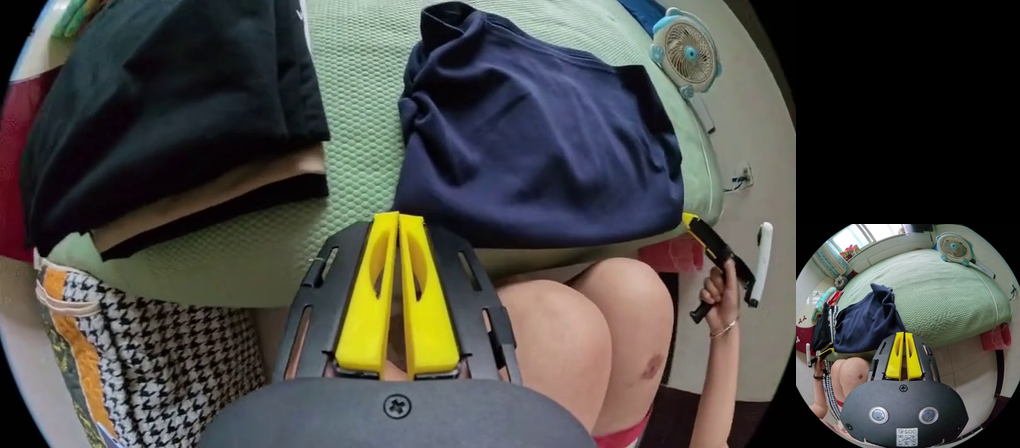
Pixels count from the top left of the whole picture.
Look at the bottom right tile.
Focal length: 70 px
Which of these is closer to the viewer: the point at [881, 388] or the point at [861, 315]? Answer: the point at [881, 388]
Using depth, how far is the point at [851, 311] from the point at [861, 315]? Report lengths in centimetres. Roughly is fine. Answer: 15 cm
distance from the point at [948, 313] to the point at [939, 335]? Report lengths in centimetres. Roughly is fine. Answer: 8 cm
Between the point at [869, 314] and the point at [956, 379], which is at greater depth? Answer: the point at [956, 379]
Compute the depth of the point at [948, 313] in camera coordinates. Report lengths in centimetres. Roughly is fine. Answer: 20 cm
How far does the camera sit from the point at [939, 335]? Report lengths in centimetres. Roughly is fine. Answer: 21 cm
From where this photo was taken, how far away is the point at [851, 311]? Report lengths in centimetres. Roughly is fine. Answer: 34 cm
